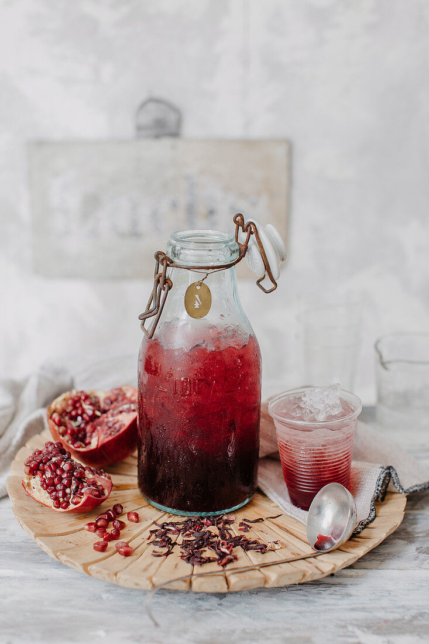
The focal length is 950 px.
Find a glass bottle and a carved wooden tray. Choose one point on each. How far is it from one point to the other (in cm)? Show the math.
Glass bottle: pixel (200, 386), depth ≈ 73.8 cm
Carved wooden tray: pixel (165, 570), depth ≈ 68.3 cm
Gap in the image plane ≈ 13.0 cm
Depth gap = 73.8 - 68.3 = 5.5 cm
Total distance = √(gap in the image plane² + depth gap²) = √(13.0² + 5.5²) = 14.1 cm
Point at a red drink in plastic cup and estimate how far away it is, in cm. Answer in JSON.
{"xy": [313, 444], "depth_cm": 75.4}
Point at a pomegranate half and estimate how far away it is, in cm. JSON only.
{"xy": [96, 424], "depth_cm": 87.8}
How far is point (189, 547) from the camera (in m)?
0.712
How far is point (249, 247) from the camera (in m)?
0.748
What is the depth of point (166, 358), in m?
0.745
